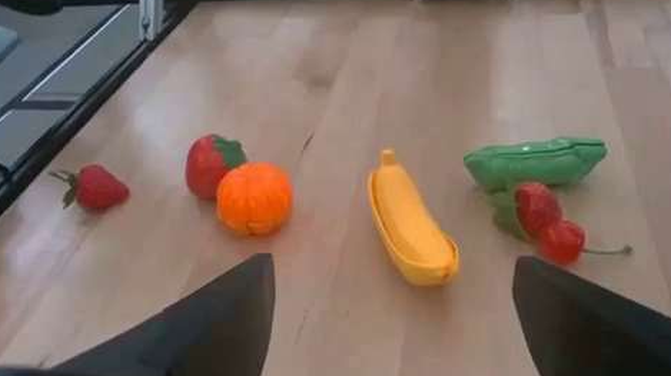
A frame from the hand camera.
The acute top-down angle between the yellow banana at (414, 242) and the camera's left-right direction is 71°.
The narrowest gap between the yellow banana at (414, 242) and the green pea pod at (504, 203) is 4.7 cm.
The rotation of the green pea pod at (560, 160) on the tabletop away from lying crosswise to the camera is 4°.
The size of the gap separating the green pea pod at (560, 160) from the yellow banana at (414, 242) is 4.1 cm.
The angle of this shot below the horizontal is 43°.
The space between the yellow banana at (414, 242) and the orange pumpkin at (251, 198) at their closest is 5.5 cm.
